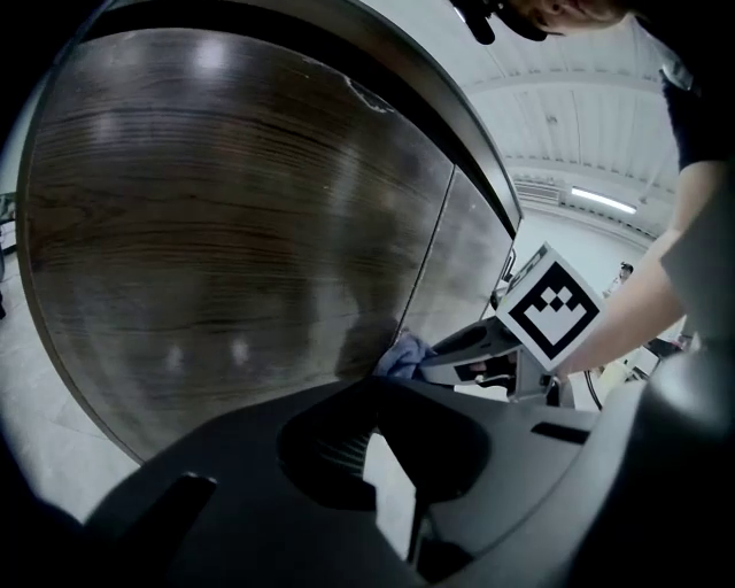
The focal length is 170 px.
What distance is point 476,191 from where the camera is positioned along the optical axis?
0.693ft

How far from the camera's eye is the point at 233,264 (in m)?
0.10

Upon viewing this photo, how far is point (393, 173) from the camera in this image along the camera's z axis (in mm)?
132

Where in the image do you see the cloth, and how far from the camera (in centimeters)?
(403, 354), 20.6 centimeters

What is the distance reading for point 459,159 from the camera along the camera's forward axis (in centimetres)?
17.0

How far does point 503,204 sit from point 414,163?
262 mm

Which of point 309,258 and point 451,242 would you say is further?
point 451,242

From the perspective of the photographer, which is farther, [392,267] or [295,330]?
[392,267]

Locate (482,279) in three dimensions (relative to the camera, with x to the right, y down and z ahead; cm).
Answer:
(25.6, -3.5, 35.7)

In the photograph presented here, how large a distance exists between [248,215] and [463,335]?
25.3 centimetres

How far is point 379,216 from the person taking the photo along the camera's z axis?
144 millimetres

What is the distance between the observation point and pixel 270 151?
0.08 metres

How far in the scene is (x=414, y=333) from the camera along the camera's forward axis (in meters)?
0.27

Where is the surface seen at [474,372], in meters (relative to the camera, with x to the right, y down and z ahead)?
(0.104, 0.078, 0.150)

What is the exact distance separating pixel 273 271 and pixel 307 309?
4.5 centimetres

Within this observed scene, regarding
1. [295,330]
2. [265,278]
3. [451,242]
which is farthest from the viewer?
[451,242]

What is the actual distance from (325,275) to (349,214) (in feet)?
0.17

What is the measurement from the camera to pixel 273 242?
0.350 feet
